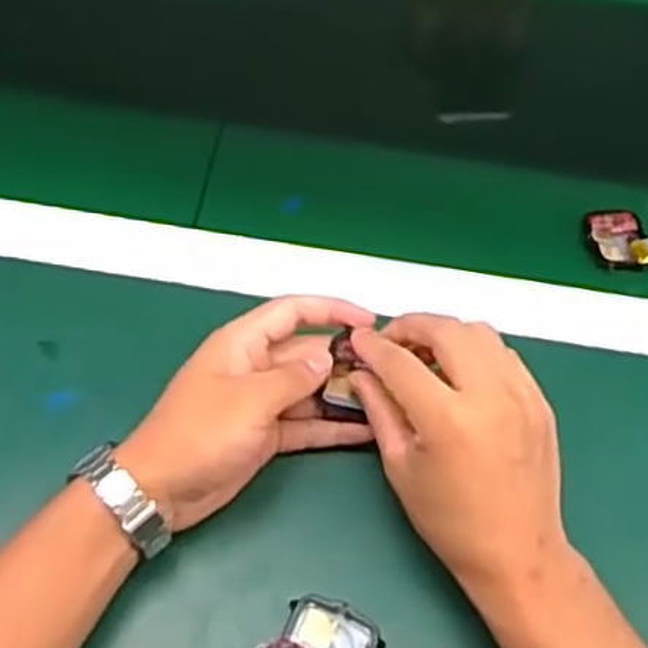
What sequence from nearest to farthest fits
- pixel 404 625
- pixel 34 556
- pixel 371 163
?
pixel 34 556 < pixel 404 625 < pixel 371 163

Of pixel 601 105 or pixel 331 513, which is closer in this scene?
pixel 331 513

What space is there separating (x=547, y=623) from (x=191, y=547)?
0.176m

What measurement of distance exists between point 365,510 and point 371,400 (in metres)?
0.065

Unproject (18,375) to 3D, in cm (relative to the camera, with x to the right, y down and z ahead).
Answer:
(-16.9, 2.8, 51.6)

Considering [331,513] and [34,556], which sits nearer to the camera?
[34,556]

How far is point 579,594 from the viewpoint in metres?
0.410

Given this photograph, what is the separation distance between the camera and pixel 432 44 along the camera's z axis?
1.226 metres

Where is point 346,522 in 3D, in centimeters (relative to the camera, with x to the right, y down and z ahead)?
(1.2, 10.1, 48.2)

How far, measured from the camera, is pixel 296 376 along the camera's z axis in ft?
1.474

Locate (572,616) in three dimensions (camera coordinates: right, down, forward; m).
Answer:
(0.107, 0.125, 0.404)

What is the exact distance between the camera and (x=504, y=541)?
1.347 ft

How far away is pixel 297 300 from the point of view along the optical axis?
0.470 metres

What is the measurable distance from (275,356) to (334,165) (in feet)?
0.710

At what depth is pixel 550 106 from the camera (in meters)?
1.104

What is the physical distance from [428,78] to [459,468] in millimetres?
929

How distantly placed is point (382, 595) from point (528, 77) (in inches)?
32.12

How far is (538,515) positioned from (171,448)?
0.557ft

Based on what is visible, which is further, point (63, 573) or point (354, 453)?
point (354, 453)

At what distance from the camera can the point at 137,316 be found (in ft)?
1.756

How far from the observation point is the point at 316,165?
64.2 centimetres

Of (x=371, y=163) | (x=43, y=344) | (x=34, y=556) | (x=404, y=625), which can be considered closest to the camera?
(x=34, y=556)

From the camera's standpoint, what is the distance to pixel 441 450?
411 mm
